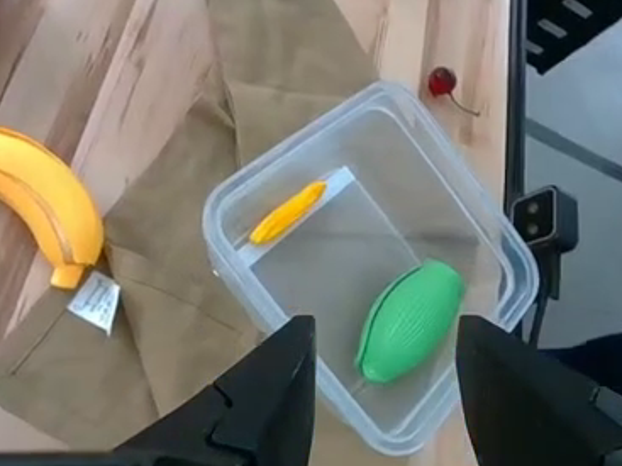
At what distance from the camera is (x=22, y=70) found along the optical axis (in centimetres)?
32.8

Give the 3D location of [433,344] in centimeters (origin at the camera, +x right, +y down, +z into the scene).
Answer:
(7.7, 7.0, 33.9)

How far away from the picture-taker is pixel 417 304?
0.338 meters

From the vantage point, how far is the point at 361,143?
14.62 inches

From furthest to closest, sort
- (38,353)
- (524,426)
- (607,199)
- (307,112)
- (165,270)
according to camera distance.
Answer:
(607,199), (307,112), (165,270), (38,353), (524,426)

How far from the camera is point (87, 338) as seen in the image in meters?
0.294

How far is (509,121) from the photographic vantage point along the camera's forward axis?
0.496 metres

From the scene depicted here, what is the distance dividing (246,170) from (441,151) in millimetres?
135

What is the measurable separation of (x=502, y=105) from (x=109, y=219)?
0.359 metres

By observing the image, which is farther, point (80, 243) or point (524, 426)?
point (80, 243)

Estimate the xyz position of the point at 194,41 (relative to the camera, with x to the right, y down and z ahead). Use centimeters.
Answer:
(-7.9, -13.0, 38.2)

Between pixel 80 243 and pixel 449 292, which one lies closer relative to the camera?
pixel 80 243

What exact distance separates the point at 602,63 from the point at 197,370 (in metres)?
2.450

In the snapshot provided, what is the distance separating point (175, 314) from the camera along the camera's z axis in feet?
0.984

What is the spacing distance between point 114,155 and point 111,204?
3.1 cm

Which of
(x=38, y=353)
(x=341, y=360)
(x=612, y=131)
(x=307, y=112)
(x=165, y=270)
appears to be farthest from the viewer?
(x=612, y=131)

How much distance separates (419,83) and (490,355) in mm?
408

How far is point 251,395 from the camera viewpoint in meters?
0.071

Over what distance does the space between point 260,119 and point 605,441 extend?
345 mm

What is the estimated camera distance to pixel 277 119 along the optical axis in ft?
1.264

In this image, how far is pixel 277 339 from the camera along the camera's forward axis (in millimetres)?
92

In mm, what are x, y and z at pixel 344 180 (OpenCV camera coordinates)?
(25, -37, 389)

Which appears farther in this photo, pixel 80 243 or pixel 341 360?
pixel 341 360
